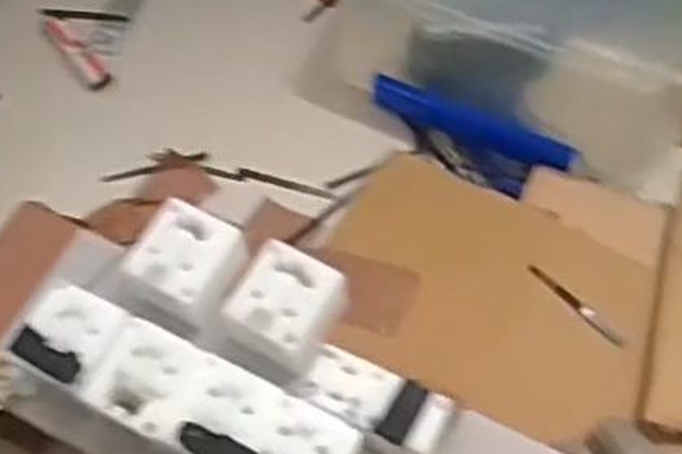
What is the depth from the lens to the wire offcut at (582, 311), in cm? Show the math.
Edge pixels: (532, 265), (623, 346)
True size across the line of sight ≈ 7.6 cm
Size in the image = √((623 - 532)² + (346 - 265)²) = 122 px
Focal length ≈ 990 px
Depth = focal length × true size / size in the image = 990 × 7.6 / 122 = 61.7 cm
